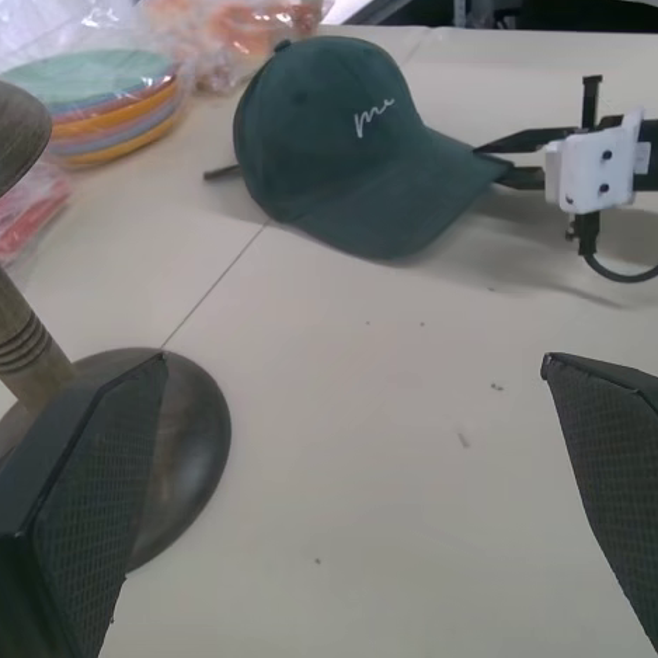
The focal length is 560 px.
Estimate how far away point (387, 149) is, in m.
0.425
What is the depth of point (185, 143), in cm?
58.7
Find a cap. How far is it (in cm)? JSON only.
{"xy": [340, 159], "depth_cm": 42.6}
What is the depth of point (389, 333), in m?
0.362
